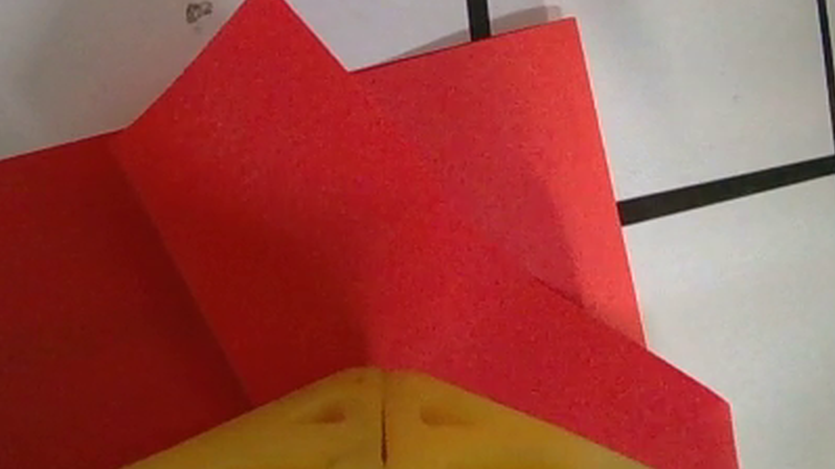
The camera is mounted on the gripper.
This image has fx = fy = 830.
[request] To line the hand up with the paper @ (323, 214), how far left or right, and how far up or down?
1. left: 0.5cm / down: 2.4cm
2. left: 0.5cm / up: 2.4cm
[reply] 2
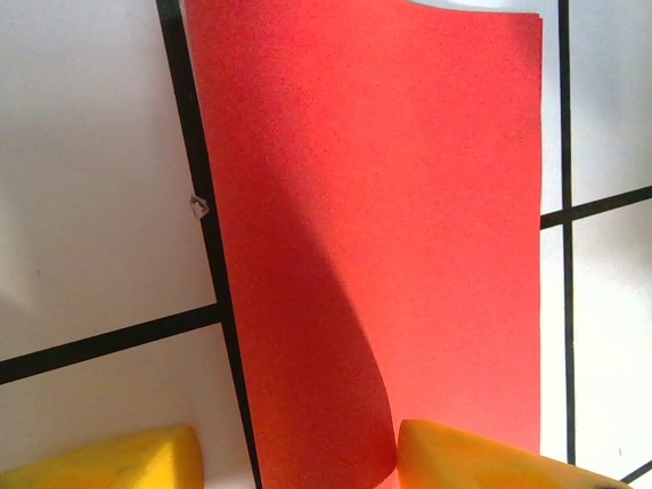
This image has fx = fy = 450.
[request] To line the hand up with the sheet @ (379, 228), how far left or right, and how far up or down?
1. right: 1.9cm / down: 3.8cm
2. right: 1.9cm / up: 3.8cm
[reply] 2
